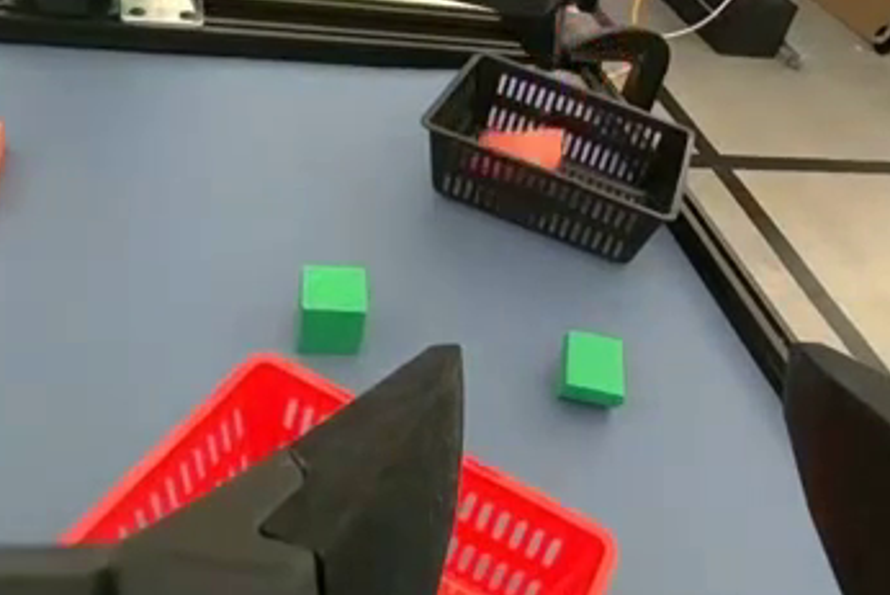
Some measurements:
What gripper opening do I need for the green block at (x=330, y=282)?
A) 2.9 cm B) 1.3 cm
A
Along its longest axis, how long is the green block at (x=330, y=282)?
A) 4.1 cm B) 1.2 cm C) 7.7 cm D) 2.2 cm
A
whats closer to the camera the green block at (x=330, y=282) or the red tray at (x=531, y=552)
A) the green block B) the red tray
B
